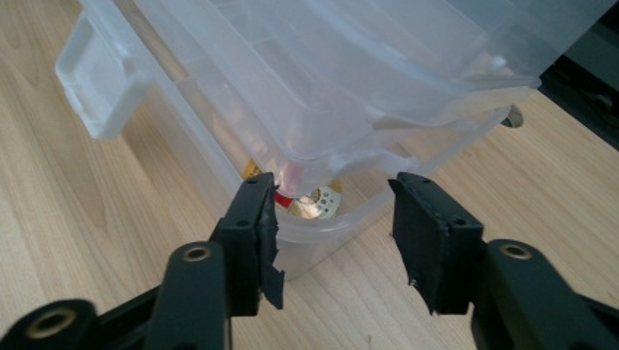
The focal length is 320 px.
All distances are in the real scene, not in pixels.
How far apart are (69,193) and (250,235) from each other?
20.1 cm

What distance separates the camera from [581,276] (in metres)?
0.256

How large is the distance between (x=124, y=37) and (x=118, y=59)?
12mm

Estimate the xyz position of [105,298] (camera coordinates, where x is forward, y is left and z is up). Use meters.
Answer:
(0.182, 0.117, -0.071)

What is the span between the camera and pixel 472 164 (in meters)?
0.299

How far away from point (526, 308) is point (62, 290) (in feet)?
0.728

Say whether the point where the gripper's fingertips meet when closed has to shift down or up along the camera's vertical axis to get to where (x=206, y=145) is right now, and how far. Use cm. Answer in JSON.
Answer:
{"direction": "up", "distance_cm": 2.0}

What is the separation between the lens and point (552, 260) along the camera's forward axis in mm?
259

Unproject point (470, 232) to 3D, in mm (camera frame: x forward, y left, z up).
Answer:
(71, -37, -13)

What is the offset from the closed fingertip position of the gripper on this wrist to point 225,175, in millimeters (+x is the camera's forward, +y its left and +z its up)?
(15, 42, 6)

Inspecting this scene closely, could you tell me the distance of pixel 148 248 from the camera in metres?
0.201

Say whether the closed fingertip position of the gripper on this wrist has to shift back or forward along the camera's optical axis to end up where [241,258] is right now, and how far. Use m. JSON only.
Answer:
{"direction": "back", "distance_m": 0.040}

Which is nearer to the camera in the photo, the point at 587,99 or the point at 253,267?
the point at 253,267

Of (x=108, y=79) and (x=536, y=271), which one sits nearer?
(x=536, y=271)

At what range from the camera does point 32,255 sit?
186 millimetres

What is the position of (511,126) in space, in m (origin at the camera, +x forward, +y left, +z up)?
(0.344, -0.221, 0.053)

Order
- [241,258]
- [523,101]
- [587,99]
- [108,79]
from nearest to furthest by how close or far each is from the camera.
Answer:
[241,258] < [108,79] < [523,101] < [587,99]

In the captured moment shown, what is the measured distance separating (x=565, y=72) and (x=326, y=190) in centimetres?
199.8

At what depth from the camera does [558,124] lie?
1.191ft

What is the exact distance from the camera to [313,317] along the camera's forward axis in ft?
0.652

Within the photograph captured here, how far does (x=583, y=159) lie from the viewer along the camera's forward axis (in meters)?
0.337

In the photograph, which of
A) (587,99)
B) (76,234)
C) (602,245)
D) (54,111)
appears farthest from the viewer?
(587,99)

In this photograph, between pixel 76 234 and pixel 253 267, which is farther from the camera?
pixel 76 234

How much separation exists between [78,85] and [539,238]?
1.189 feet

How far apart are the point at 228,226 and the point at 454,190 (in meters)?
0.252

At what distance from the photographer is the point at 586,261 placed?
26.5 centimetres

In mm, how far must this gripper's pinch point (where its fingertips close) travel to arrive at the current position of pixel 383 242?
139
